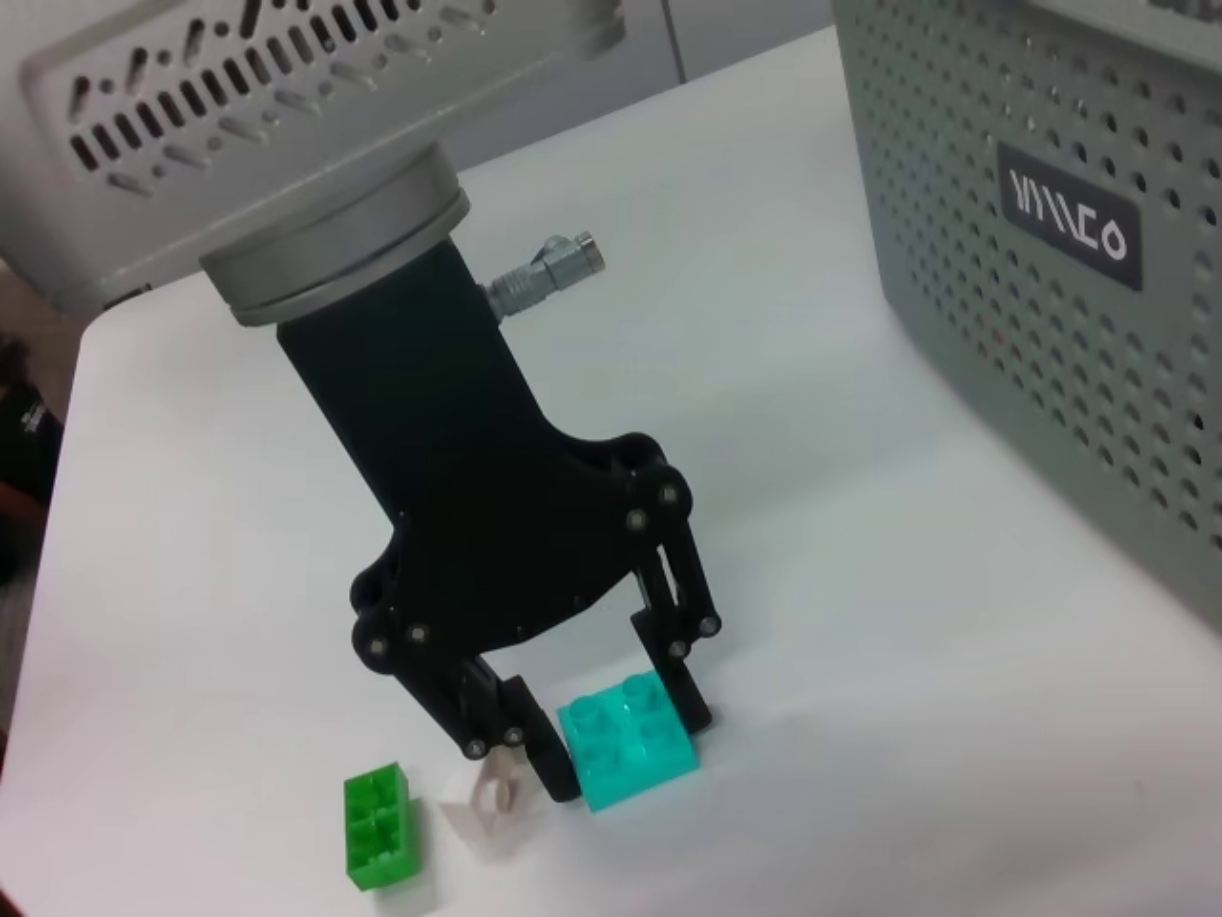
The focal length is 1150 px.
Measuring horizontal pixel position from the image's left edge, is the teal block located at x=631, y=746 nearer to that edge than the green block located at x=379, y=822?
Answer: no
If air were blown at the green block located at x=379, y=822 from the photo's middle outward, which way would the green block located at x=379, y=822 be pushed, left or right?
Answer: left
